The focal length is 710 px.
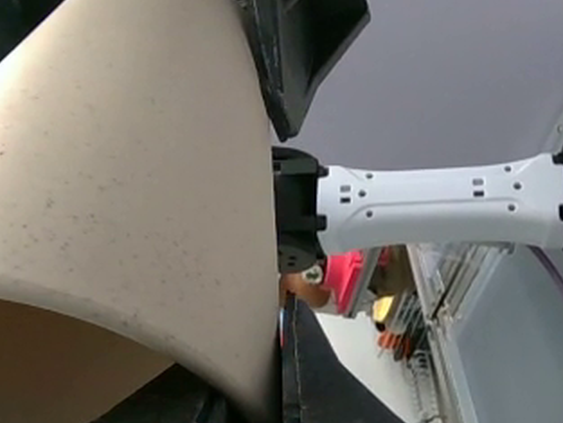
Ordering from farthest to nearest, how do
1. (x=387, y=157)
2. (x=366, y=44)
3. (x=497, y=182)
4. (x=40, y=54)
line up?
(x=387, y=157)
(x=366, y=44)
(x=497, y=182)
(x=40, y=54)

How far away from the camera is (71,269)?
0.090 metres

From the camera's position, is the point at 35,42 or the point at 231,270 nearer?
the point at 231,270

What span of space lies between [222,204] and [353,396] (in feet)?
0.145

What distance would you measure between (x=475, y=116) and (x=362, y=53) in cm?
16.8

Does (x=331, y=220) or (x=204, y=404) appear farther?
(x=331, y=220)

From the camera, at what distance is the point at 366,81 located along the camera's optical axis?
2.694ft

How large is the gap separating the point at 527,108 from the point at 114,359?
786 millimetres

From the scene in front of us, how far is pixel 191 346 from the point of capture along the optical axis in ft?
0.301

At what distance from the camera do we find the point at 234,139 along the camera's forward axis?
5.51 inches

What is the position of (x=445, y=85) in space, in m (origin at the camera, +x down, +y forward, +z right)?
(-0.147, 0.825, 0.192)

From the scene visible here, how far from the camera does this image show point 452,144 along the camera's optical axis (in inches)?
34.69

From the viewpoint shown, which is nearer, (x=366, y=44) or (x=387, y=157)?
(x=366, y=44)

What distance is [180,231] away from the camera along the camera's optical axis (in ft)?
0.348

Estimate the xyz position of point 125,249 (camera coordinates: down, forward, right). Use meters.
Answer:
(0.005, 0.097, -0.021)

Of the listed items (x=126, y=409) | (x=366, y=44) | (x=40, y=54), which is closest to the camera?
(x=126, y=409)

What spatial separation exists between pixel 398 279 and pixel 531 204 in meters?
1.063

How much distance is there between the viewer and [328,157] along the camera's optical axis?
2.922 feet

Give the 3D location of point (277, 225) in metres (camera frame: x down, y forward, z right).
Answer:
(0.012, 0.565, -0.003)

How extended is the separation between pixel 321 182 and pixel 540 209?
0.565 feet

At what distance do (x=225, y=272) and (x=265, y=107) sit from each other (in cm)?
8.1

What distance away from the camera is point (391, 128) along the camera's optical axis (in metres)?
0.864

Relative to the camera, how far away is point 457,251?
1.121 m
